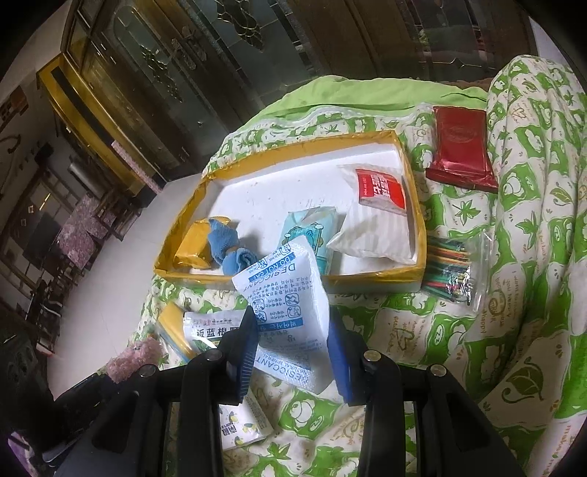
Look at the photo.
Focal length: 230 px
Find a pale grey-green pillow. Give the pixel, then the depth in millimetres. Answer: I can't see the pale grey-green pillow here.
depth from camera for the white desiccant sachet at (284,293)
Tell me briefly. Answer: Around 113 mm.
